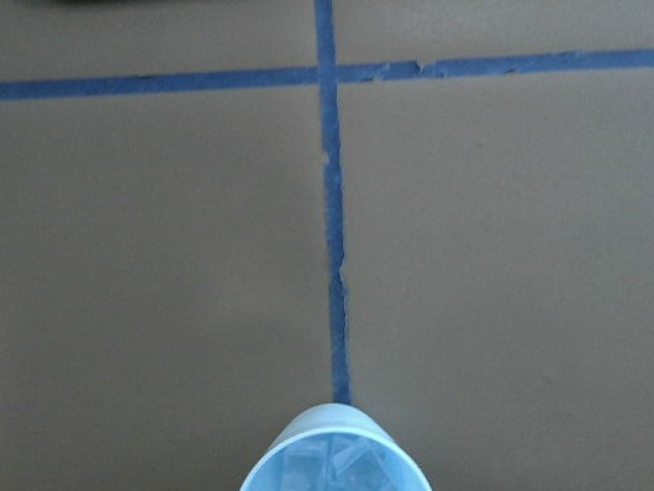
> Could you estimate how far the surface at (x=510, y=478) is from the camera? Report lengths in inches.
Roughly 11.6 inches.
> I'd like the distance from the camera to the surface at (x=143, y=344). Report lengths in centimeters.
Roughly 29.5 centimeters.
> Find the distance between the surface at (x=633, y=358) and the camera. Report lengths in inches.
Roughly 11.7 inches.
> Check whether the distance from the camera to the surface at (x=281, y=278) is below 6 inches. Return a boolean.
False
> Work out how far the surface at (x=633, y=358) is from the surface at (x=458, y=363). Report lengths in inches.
Roughly 3.6 inches.
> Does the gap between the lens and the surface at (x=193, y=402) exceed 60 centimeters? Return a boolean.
False
